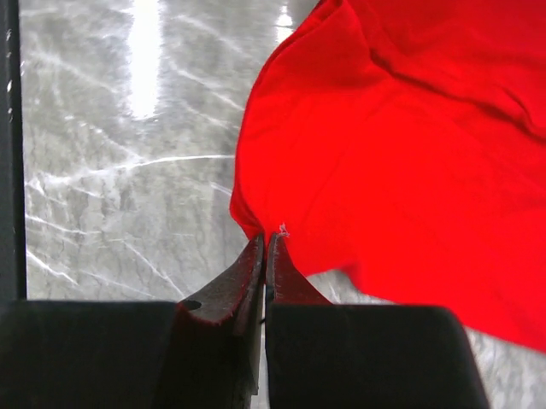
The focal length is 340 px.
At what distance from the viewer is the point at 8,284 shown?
0.193 m

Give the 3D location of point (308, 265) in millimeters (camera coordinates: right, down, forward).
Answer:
(23, 39, 219)

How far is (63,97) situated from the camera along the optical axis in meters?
0.187

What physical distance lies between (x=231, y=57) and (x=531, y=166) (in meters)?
0.213

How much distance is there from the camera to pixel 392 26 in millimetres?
199

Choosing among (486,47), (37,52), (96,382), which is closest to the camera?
(96,382)

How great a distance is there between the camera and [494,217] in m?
0.227

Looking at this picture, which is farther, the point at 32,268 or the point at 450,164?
the point at 450,164

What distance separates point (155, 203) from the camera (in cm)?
20.0

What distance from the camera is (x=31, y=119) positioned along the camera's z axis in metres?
0.186

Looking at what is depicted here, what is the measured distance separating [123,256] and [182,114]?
91mm

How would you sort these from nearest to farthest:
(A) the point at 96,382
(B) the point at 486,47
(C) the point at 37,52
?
(A) the point at 96,382, (C) the point at 37,52, (B) the point at 486,47

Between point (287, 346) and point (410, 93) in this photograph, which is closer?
point (287, 346)

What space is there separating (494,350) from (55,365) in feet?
0.992

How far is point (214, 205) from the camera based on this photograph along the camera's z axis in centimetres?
20.6

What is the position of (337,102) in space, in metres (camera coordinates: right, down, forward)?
(0.040, -0.064, 0.209)

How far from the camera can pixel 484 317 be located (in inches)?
9.24

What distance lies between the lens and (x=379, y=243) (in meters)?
0.220

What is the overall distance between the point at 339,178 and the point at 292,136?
0.040 m

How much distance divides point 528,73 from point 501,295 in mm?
151

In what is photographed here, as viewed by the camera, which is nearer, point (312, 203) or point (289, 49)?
point (289, 49)

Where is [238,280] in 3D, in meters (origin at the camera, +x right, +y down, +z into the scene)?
(-0.010, 0.021, 0.094)

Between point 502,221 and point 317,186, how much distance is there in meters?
0.135
